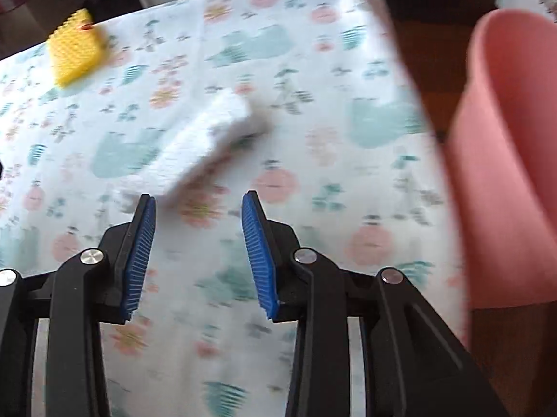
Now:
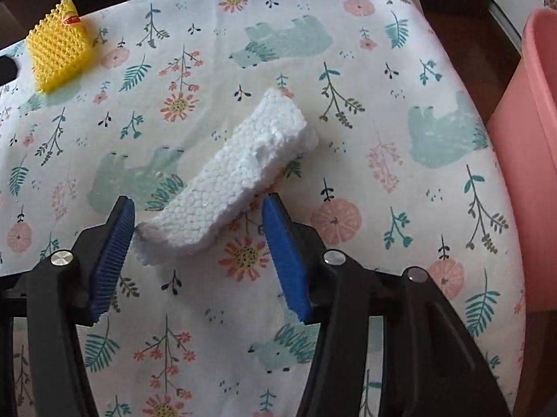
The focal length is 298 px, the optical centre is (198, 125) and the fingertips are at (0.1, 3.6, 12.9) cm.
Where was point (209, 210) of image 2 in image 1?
[172, 172]
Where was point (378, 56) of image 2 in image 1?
[333, 57]
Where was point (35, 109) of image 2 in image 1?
[52, 99]
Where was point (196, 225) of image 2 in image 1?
[162, 183]
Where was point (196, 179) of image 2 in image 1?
[167, 150]
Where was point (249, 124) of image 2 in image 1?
[209, 111]
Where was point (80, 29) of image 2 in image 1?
[92, 35]
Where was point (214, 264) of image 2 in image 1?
[177, 214]
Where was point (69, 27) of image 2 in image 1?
[83, 33]
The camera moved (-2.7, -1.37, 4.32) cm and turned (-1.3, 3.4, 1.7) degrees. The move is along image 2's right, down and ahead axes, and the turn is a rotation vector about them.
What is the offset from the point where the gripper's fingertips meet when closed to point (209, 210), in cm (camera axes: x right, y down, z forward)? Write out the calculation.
In image 1: (172, 172)
Lens distortion: small
With the camera's turn undone = (172, 172) rotated by (1.3, -3.4, -1.7) degrees = (156, 166)
Disparity in x = 156 − 209 = -53 px
Pixels from centre = 156 − 198 = -42 px
Depth = (focal length × move right − pixels from centre × move ahead) / disparity = (298 × (-2.7) − (-42) × 4.32) / (-53) = (-804.6 − (-181.44)) / (-53) = -623.16 / (-53) = 11.8 cm
Right of the camera = (x − centre x) × depth / focal length = (209 − 198) × 11.8 / 298 = 0.4 cm
Down from the camera = (y − centre y) × depth / focal length = (210 − 125) × 11.8 / 298 = 3.4 cm
Offset = (right, down, depth) − fingertips = (0.4, 3.4, 11.8) − (0.1, 3.6, 12.9) = (0.3, -0.2, -1.1) cm
Would closing now pinch that exact spot? yes
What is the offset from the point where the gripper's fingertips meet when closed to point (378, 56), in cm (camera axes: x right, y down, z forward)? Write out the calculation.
In image 1: (333, 57)
Lens distortion: too large to triangulate
Estimated depth ≈ 15.3 cm
Right of the camera ≈ 11.0 cm
Down from the camera ≈ -4.2 cm
Offset = (right, down, depth) − fingertips = (11.0, -4.2, 15.3) − (0.1, 3.6, 12.9) = (10.9, -7.8, 2.4) cm
Would closing now pinch that exact spot? no
